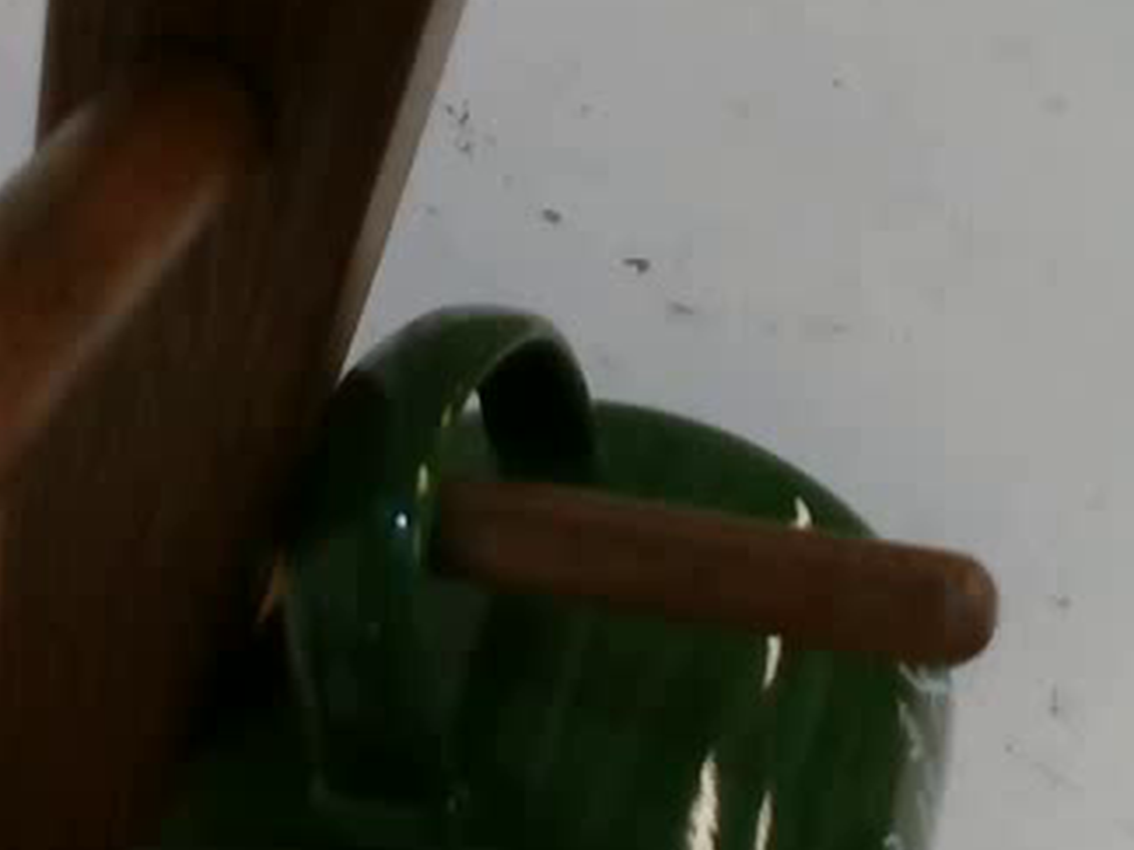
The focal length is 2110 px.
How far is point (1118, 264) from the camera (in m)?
0.418
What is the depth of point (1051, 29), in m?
0.443
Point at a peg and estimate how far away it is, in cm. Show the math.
Location: (715, 571)
Edge pixels: (444, 522), (995, 619)
Size in the image = sqrt((995 - 444)^2 + (619 - 522)^2) = 559 px
Physical size: about 4.5 cm
Distance from the camera = focal length * physical size / size in the image = 2110 * 4.5 / 559 = 17.0 cm
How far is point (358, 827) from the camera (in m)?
0.187
